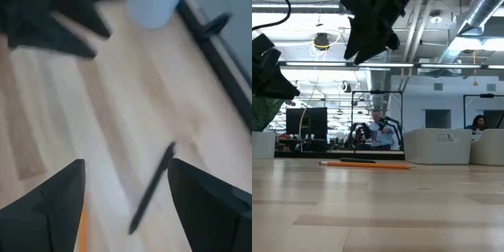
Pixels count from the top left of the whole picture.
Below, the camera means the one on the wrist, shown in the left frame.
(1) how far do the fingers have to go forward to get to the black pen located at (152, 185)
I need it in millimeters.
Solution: Estimated 173 millimeters.
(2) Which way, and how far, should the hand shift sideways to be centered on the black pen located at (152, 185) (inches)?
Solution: Best guess: 2.2 inches to the right.
